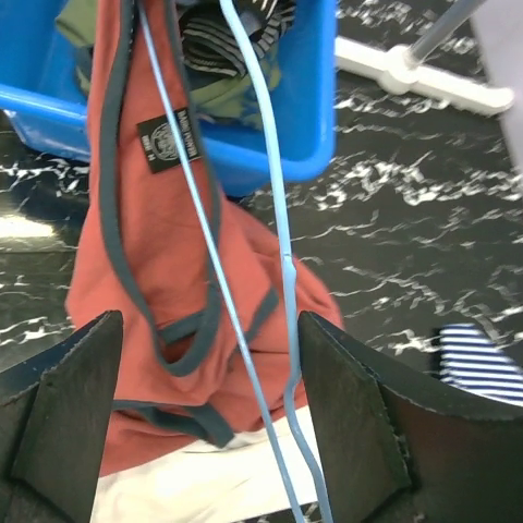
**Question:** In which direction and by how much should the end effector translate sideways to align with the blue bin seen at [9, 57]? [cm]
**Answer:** Left: 17.3 cm

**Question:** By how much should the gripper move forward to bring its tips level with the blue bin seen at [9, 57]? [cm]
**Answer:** 29.1 cm

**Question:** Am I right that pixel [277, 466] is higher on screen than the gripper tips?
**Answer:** No

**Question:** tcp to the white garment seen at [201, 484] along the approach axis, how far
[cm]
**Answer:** 1.5 cm

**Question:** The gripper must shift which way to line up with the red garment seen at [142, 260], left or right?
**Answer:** Left

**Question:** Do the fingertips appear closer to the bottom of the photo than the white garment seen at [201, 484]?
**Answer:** No

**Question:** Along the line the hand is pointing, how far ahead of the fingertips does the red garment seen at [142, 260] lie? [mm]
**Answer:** 139 mm

